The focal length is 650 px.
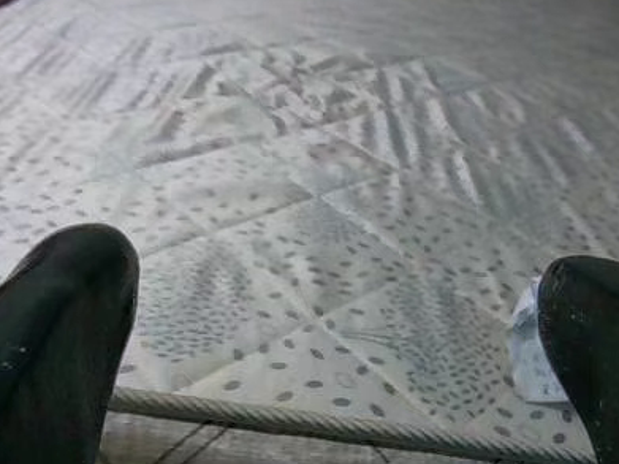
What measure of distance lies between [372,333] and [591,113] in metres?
0.49

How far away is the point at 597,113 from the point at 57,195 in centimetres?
58.3

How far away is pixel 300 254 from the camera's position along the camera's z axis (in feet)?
1.34

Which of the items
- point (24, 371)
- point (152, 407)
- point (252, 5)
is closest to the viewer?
point (24, 371)

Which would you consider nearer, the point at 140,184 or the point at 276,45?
the point at 140,184

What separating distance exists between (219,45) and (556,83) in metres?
0.41

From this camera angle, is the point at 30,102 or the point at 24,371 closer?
the point at 24,371

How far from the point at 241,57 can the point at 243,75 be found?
0.05 m

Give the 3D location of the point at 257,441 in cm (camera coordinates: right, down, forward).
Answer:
(-2.4, 9.7, 29.7)

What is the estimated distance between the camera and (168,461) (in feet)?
0.96

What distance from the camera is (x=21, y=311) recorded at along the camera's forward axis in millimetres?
70

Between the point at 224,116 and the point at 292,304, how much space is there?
249mm

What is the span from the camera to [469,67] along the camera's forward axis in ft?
2.58

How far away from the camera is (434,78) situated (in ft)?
2.39

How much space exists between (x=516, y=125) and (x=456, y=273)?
292 millimetres

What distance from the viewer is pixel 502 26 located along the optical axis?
0.98 m

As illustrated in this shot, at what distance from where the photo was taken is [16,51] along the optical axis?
2.043ft

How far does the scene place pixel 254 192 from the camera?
46.3 cm

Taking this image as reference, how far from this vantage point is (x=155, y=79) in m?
0.61

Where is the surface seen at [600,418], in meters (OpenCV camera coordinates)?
(0.038, 0.025, 0.084)

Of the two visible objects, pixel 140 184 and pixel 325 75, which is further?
pixel 325 75

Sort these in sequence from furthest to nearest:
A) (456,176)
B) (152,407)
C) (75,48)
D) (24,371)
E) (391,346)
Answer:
(75,48) → (456,176) → (391,346) → (152,407) → (24,371)

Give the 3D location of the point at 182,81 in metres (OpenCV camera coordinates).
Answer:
(-0.122, -0.144, 0.618)
